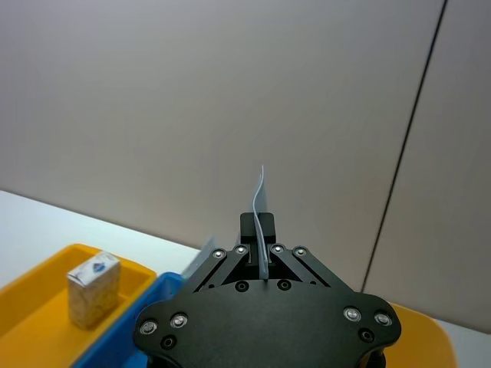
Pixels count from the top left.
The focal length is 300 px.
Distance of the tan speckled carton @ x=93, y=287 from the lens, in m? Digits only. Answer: 0.386
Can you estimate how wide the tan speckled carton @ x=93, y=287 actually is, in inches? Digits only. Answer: 2.9
